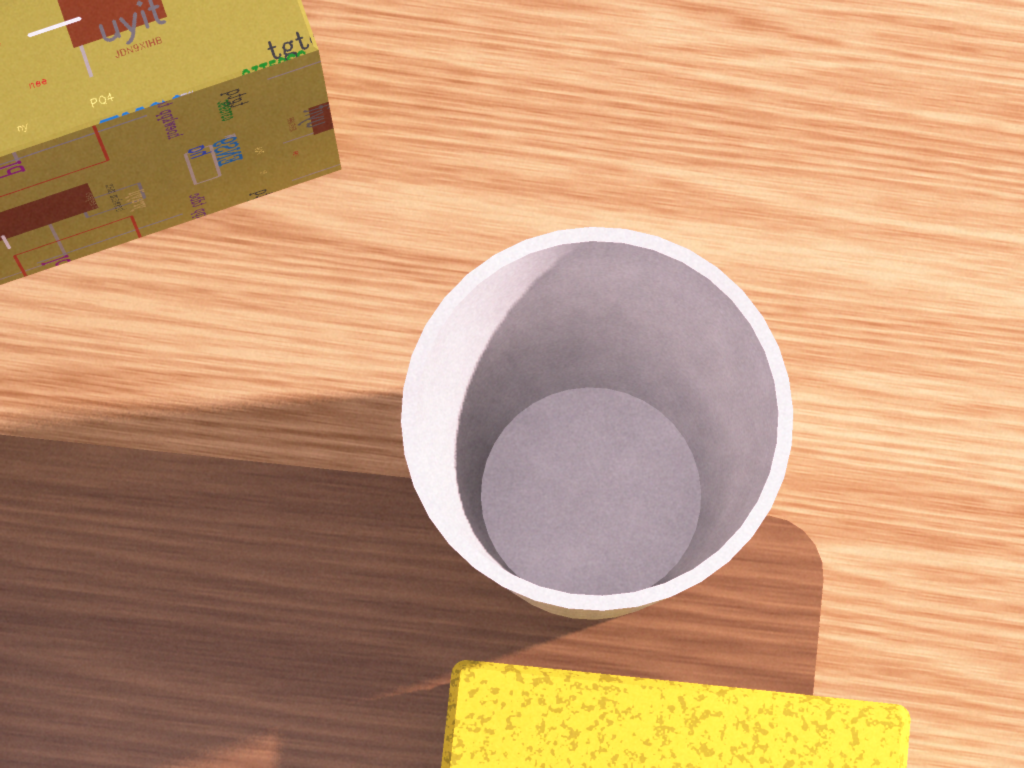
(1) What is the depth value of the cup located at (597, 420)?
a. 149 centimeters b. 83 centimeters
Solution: b
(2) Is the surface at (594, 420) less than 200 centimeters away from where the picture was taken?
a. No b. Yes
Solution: b
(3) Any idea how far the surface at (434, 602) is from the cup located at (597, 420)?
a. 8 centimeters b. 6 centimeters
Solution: b
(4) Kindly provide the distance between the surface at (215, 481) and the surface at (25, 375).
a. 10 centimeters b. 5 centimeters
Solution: b
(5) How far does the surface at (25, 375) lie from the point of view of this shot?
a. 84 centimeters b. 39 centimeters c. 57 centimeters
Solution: a
